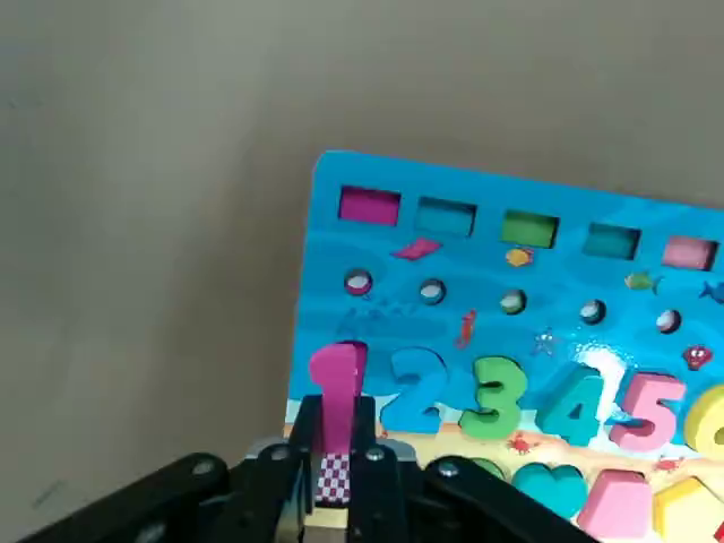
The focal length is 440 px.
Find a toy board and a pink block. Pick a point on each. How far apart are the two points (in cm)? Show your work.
Toy board: at (526, 325), depth ≈ 19.4 cm
Pink block: at (617, 509), depth ≈ 21.3 cm
Difference in the image plane ≈ 10.6 cm
Depth difference = 21.3 - 19.4 = 1.9 cm
Distance = √(difference in the image plane² + depth difference²) = √(10.6² + 1.9²) = 10.8 cm
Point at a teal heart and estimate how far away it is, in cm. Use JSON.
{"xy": [559, 489], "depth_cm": 20.8}
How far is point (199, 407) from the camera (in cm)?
19.6
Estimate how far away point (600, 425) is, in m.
0.21
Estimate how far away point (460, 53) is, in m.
0.17
